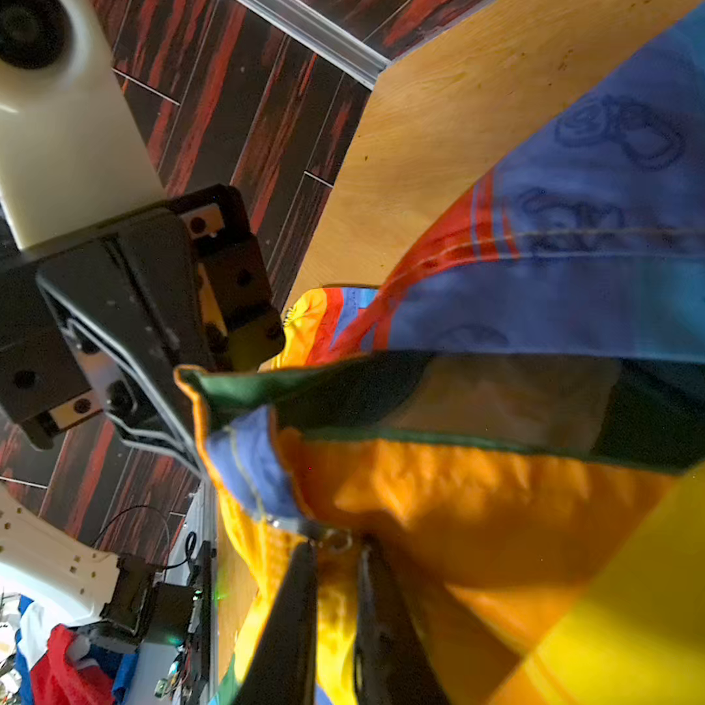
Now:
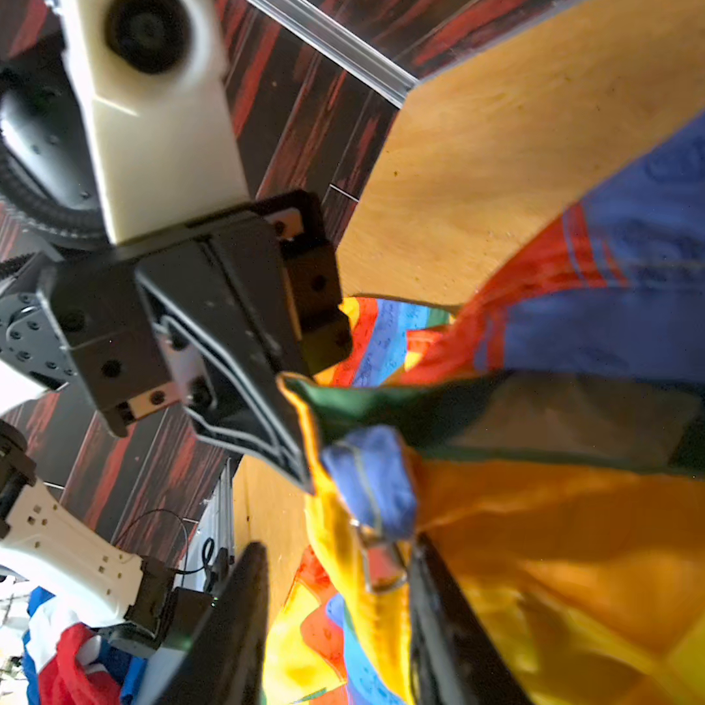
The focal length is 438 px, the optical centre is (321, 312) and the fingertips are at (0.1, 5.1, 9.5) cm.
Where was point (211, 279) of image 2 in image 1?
[114, 279]
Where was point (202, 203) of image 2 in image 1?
[114, 203]
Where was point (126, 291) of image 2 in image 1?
[28, 297]
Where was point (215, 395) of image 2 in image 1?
[135, 397]
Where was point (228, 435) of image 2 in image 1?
[148, 437]
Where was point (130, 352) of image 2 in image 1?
[42, 360]
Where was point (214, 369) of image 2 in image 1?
[123, 371]
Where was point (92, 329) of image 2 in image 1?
out of view
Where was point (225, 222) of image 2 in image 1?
[133, 221]
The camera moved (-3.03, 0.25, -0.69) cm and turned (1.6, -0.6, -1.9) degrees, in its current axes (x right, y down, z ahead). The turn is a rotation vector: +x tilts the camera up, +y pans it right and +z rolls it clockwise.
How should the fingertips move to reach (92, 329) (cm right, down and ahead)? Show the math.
In image 1: out of view, so can't triangulate
Depth ≈ 13.8 cm
Right of the camera = (x - centre x) · depth / focal length = (92 - 321) · 13.8 / 438 = -7.2 cm
Down from the camera = (y - centre y) · depth / focal length = (329 - 312) · 13.8 / 438 = 0.5 cm
From the fingertips = (right, down, depth) - fingertips = (-7.2, 0.5, 13.8) - (0.1, 5.1, 9.5) = (-7.3, -4.6, 4.3) cm
Between the fingers? no
